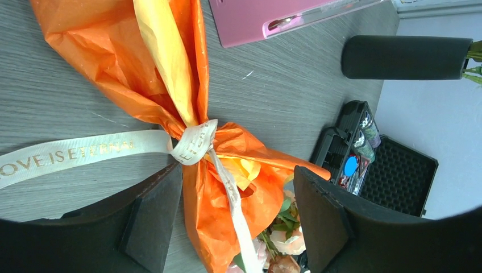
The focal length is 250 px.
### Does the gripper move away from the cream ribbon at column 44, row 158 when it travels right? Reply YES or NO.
YES

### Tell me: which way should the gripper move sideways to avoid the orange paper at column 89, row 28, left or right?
Right

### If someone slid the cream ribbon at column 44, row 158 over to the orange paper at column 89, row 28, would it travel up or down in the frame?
Up

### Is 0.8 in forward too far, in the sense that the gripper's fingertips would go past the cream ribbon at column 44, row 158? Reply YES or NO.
NO

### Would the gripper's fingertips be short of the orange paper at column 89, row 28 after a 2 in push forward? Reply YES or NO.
YES

